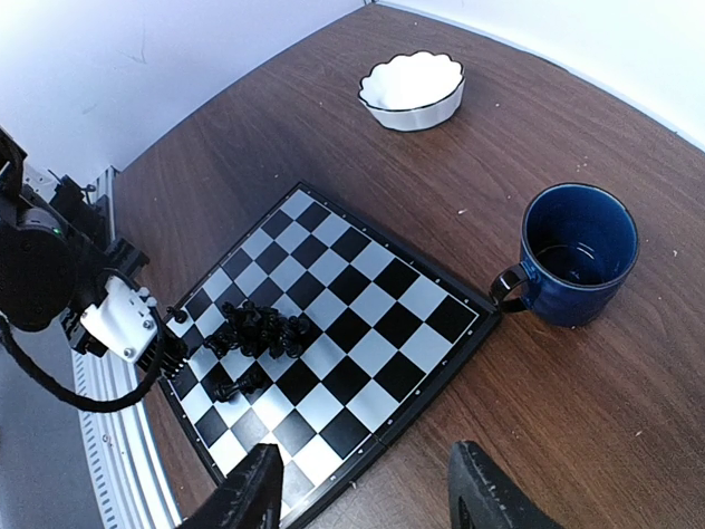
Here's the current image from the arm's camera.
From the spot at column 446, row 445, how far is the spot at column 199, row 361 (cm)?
25.4
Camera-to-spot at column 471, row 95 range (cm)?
45.6
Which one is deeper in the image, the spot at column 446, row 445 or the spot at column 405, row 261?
spot at column 405, row 261
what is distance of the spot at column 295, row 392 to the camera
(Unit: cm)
31.4
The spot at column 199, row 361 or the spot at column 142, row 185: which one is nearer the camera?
spot at column 199, row 361
